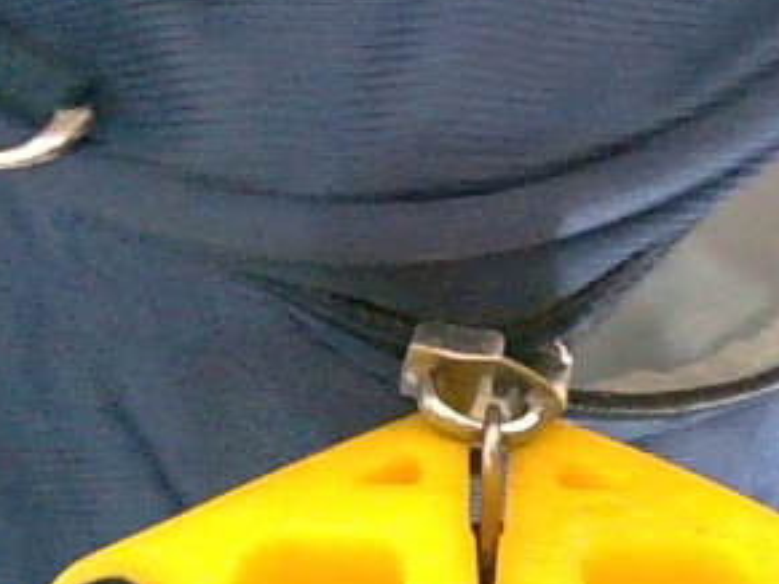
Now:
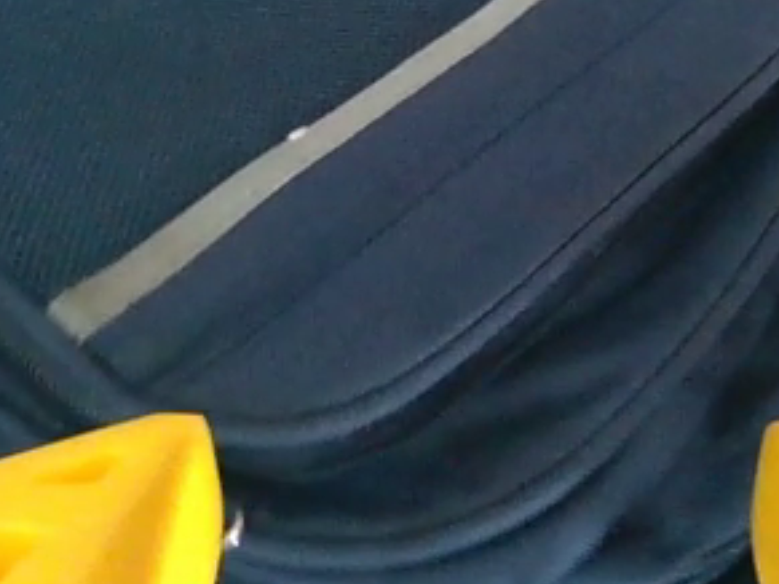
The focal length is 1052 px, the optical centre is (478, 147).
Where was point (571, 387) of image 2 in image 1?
hidden
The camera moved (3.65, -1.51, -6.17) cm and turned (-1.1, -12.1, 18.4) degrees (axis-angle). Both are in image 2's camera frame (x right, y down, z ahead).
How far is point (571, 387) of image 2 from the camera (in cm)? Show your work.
Same point in image 1: hidden, so can't triangulate
Estimated depth ≈ 20.9 cm
